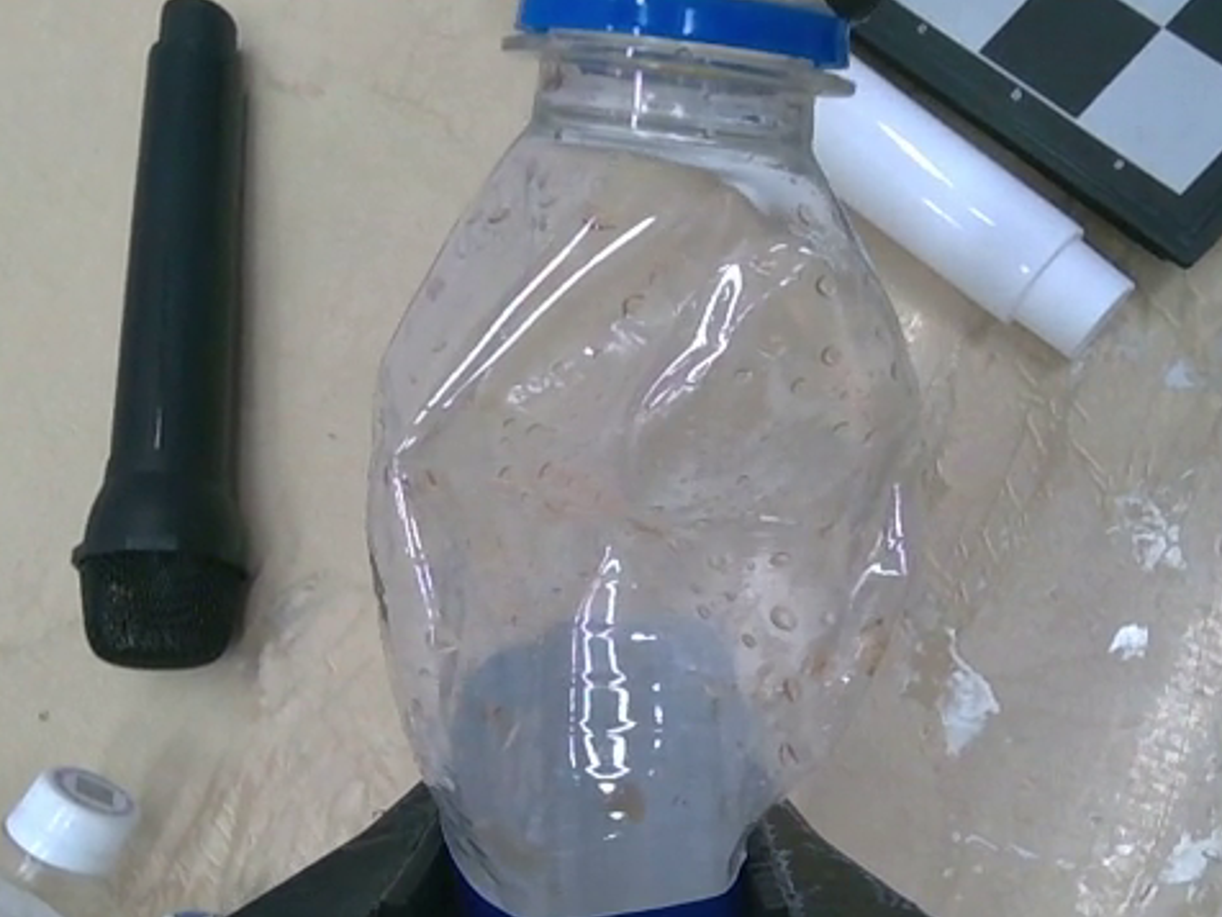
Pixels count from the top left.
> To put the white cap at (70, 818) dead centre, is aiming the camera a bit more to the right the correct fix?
no
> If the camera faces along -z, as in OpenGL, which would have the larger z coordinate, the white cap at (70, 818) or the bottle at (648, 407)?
the bottle
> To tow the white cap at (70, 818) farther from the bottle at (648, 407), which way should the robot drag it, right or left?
left
